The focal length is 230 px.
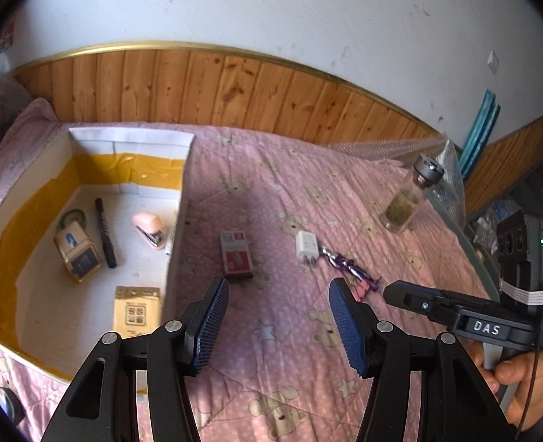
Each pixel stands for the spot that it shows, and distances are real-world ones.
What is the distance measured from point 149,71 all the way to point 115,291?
53.3 centimetres

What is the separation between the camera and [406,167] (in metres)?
0.77

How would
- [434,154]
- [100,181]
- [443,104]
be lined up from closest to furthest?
[100,181] < [443,104] < [434,154]

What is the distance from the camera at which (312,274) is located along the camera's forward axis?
326mm

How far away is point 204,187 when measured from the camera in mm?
396

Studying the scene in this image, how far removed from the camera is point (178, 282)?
258mm

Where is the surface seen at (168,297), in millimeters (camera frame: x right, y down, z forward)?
(-74, 54, 143)

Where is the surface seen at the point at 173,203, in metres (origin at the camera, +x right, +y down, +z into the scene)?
(-0.158, -0.028, 0.344)

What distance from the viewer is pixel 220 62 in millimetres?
459

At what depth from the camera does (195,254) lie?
0.30 meters

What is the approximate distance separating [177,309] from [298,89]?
0.59 meters

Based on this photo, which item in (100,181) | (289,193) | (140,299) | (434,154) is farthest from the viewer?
(434,154)

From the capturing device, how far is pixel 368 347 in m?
0.07

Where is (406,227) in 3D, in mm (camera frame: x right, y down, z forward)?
(335, 16, 495)

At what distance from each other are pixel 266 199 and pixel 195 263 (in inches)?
7.42

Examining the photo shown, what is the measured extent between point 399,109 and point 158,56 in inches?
29.38

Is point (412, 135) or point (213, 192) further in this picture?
point (412, 135)

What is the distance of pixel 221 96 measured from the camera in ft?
1.73

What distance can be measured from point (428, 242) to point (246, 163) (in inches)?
19.68

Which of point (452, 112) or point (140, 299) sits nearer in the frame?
point (140, 299)

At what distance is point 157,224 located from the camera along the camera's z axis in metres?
0.26

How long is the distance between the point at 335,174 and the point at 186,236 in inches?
16.34

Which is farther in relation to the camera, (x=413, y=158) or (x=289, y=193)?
(x=413, y=158)
